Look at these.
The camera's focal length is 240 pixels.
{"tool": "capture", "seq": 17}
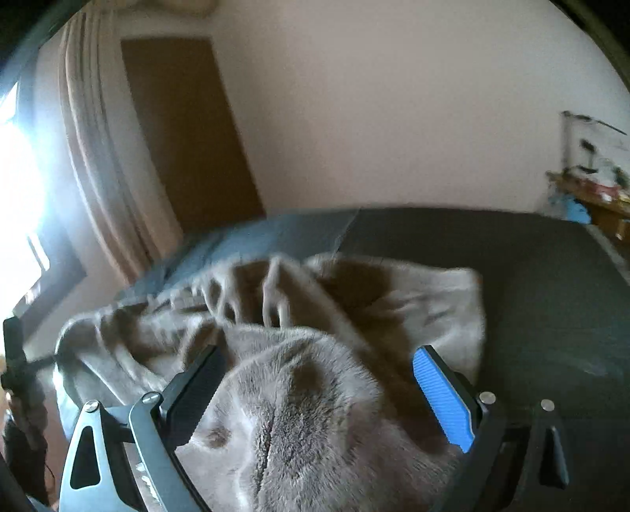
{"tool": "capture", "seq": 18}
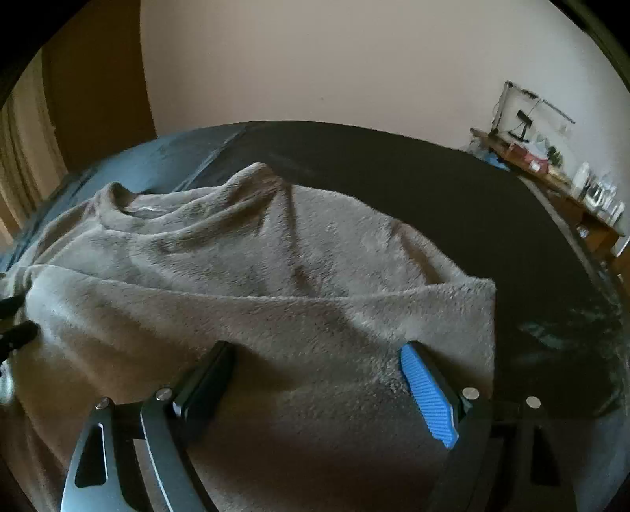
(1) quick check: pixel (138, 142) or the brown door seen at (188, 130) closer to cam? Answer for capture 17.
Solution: Pixel (138, 142).
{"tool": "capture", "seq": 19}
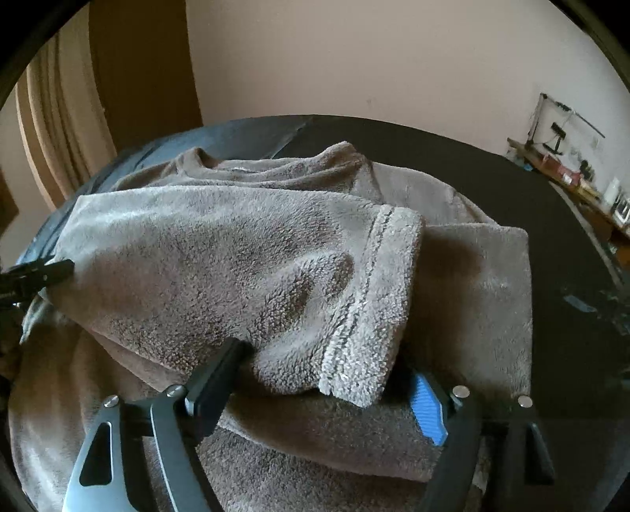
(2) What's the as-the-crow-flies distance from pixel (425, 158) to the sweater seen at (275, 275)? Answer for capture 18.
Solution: 0.318 m.
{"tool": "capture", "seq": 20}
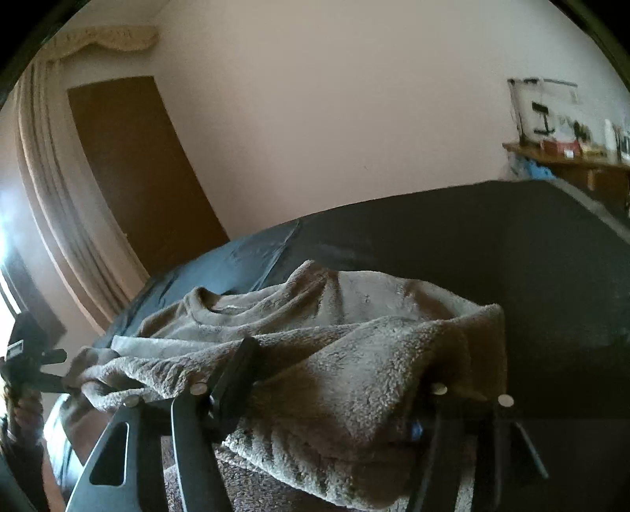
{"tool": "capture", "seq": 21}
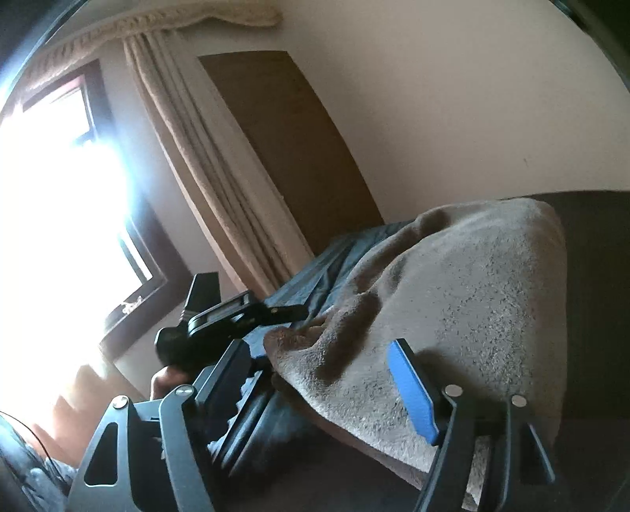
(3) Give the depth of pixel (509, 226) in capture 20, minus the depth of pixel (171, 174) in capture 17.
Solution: -0.970 m.
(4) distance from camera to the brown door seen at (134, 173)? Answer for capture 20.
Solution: 1.172 m.
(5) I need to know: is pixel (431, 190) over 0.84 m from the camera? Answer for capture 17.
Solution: Yes.
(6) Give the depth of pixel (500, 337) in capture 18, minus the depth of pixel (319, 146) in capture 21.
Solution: -1.325 m.
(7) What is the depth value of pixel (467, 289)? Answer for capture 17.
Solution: 0.233 m.
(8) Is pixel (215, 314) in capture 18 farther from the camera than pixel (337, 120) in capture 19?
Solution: No.
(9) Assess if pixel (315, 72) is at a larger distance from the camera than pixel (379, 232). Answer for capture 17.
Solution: Yes.
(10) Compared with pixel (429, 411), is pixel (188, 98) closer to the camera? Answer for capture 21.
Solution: No.
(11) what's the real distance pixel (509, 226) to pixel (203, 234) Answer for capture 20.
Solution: 1.901 m.
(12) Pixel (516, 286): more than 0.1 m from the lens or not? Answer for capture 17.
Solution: Yes.
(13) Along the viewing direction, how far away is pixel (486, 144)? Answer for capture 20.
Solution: 1.025 m.
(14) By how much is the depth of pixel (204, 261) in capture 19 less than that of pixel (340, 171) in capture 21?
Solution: 1.460 m.
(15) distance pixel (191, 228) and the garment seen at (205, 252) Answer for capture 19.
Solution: 0.021 m.
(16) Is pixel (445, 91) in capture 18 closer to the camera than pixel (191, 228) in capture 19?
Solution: No.
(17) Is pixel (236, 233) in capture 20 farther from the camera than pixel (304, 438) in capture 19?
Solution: Yes.
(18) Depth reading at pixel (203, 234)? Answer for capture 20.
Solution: 1.741 m.
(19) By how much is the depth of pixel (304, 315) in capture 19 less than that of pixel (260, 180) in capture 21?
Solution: 0.886 m.
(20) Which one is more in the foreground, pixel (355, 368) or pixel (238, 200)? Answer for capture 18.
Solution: Pixel (355, 368).
